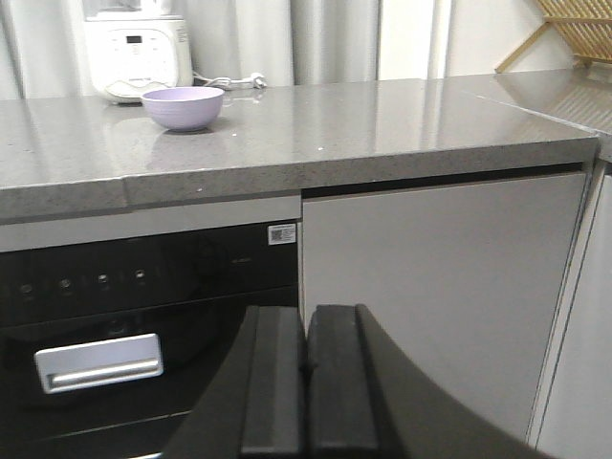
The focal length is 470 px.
I want to know how far pixel x=278, y=33 is from the camera.
Around 117.1 cm.

Depth reading at pixel x=425, y=251?
Around 74.2 cm.

Q: distance between pixel x=10, y=59 and pixel x=536, y=332?
Around 124.1 cm.

How far away from the viewer does pixel x=557, y=60 sit?
Around 136.9 cm.

How far is pixel x=200, y=132 from pixel x=557, y=60?
Around 110.0 cm.

What is the true 3D distance from pixel x=278, y=33 to pixel x=425, y=251?
Around 70.6 cm.

